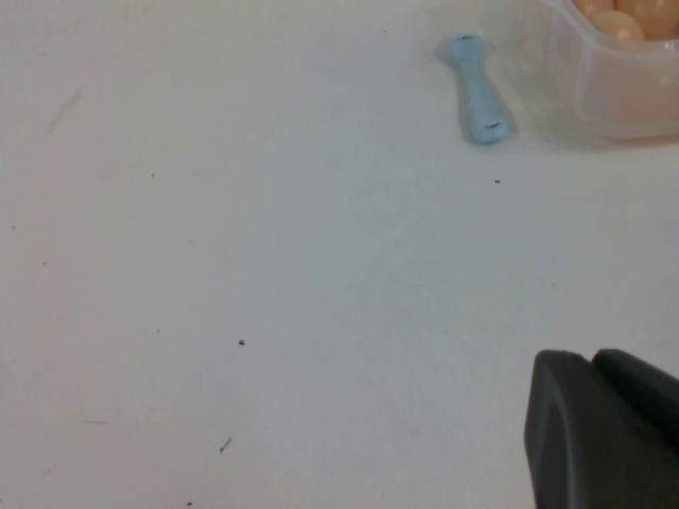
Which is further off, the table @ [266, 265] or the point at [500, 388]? the table @ [266, 265]
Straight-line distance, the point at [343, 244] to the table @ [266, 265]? ~4.4 cm
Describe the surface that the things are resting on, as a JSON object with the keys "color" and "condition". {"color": "white", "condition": "scuffed, with small dark marks"}
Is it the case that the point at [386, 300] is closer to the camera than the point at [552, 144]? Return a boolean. true
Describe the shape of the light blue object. It is a slim bar that narrows in the middle and flares at both ends, with one end wider than the other.
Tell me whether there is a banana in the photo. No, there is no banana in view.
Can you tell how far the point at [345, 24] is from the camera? ~58.0 cm
